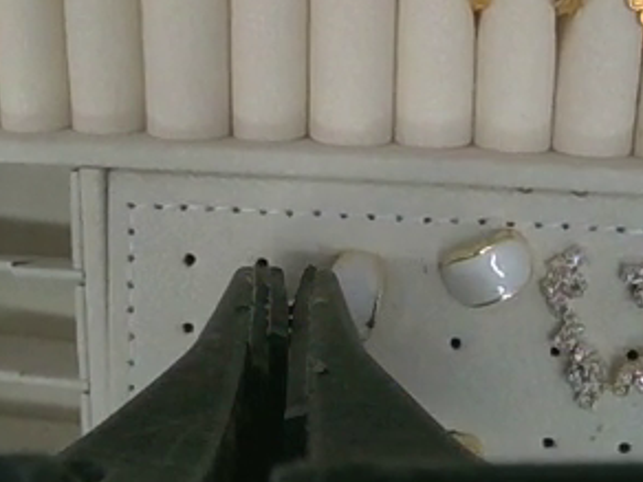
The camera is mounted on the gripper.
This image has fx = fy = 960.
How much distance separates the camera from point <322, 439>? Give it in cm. Approx. 8.3 centimeters.
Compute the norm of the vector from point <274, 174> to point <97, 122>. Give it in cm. Approx. 3.3 centimeters.
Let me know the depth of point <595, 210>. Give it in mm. Approx. 150 millimeters.
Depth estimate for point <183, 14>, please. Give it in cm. Approx. 15.4 centimeters.
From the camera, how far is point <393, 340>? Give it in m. Approx. 0.159 meters.
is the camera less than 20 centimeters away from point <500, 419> Yes.
